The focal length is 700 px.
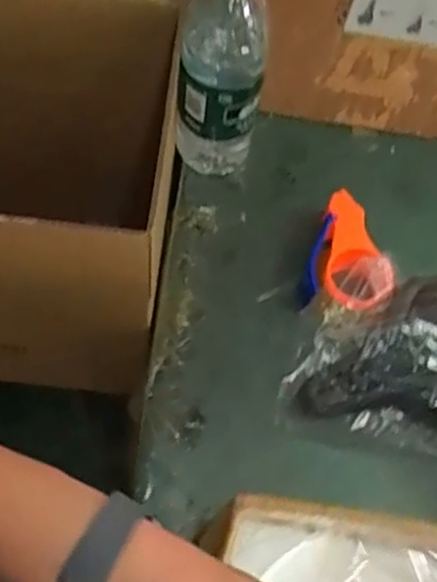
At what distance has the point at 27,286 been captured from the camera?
73.1 centimetres

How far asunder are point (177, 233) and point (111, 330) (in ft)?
0.497

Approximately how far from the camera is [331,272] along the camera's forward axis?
83.7 centimetres

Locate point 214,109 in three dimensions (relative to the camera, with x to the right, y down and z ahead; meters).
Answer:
(-0.005, -0.205, 0.783)

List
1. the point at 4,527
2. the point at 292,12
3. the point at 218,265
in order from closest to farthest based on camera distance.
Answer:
the point at 4,527, the point at 292,12, the point at 218,265

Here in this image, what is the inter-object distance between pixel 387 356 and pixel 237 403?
0.174 m

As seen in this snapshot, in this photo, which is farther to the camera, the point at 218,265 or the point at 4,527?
the point at 218,265

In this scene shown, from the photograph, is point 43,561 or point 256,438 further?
point 256,438

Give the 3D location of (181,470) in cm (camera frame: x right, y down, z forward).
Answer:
(-4.1, 19.8, 77.3)

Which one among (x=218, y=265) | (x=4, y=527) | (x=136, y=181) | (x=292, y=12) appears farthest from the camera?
(x=136, y=181)

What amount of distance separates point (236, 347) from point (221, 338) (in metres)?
0.021

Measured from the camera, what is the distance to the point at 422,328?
0.741 meters

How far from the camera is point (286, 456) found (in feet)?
2.590

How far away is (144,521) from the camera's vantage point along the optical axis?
0.356 meters

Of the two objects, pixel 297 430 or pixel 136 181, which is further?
pixel 136 181

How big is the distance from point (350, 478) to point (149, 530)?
0.492 m

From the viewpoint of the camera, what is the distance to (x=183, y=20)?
745 mm

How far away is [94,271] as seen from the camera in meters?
0.690

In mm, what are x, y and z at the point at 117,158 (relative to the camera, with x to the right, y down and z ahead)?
(-162, -212, 1105)

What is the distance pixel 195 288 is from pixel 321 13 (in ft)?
1.124

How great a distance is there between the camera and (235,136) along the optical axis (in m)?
0.831

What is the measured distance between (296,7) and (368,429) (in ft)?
1.567

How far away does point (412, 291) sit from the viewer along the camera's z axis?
802mm
